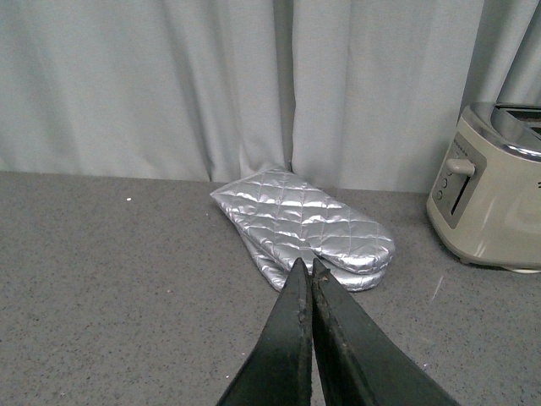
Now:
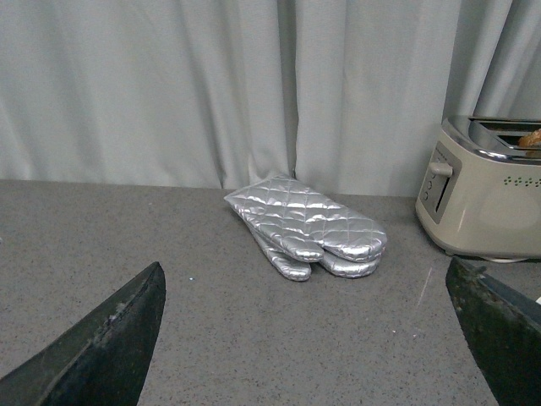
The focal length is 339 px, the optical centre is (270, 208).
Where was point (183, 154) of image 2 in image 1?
[166, 143]
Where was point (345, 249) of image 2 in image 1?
[346, 260]
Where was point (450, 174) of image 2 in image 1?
[471, 173]
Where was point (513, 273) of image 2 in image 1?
[538, 286]
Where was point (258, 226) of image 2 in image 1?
[247, 229]
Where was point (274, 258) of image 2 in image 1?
[264, 267]
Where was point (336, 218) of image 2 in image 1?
[336, 220]
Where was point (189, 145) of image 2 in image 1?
[172, 133]
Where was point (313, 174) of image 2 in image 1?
[311, 167]
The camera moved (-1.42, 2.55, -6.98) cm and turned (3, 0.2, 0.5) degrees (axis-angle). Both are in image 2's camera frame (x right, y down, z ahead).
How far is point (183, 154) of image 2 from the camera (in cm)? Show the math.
Same point in image 1: (166, 143)
Lens distortion: small
Corrected for the turn = (166, 143) rotated by (-3, -0.2, -0.5) degrees = (165, 162)
Shift in x = 165 - 183 = -18 px
Pixels from centre = 165 - 270 = -105 px
Depth = (focal length * move right - pixels from centre * move ahead) / shift = (339 * (-1.42) - (-105) * (-6.98)) / (-18) = (-481.38 - 732.9) / (-18) = -1214.28 / (-18) = 67.5 cm
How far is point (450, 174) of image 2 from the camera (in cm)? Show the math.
Same point in image 1: (471, 173)
Lens distortion: small
Corrected for the turn = (471, 173) rotated by (-3, -0.2, -0.5) degrees = (468, 189)
Shift in x = 468 - 450 = 18 px
Pixels from centre = 468 - 270 = 198 px
Depth = (focal length * move right - pixels from centre * move ahead) / shift = (339 * (-1.42) - 198 * (-6.98)) / 18 = (-481.38 - (-1382.04)) / 18 = 900.66 / 18 = 50.0 cm
